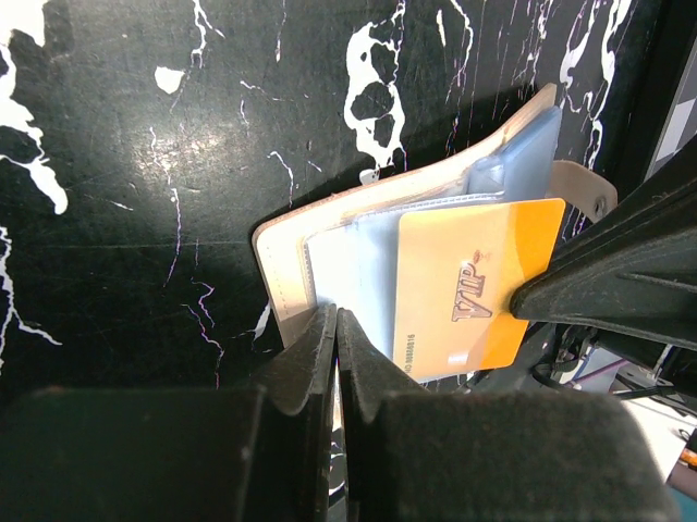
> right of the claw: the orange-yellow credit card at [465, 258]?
Yes
